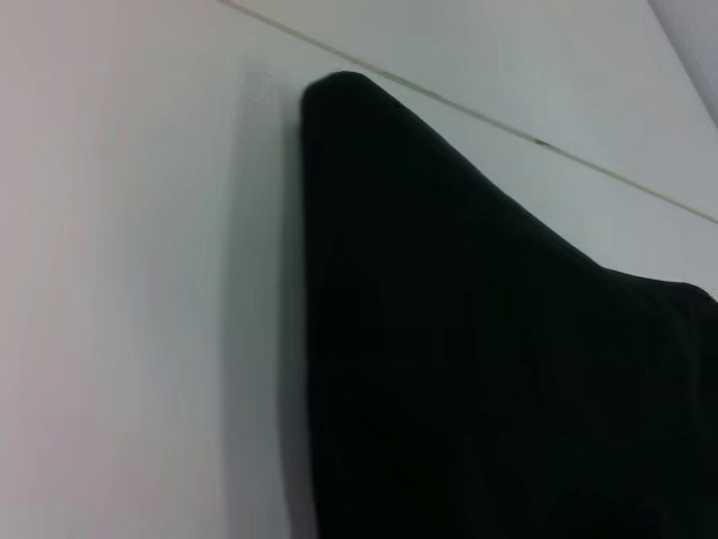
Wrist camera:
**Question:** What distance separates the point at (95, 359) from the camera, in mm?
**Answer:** 183 millimeters.

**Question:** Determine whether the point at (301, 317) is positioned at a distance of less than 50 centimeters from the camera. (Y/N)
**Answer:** Y.

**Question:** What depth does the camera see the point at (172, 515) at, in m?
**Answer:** 0.176 meters.

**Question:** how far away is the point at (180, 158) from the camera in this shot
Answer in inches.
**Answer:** 9.3 inches.

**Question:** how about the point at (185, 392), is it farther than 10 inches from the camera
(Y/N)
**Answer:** N.

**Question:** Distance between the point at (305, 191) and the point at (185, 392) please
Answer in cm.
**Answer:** 10.7 centimeters.

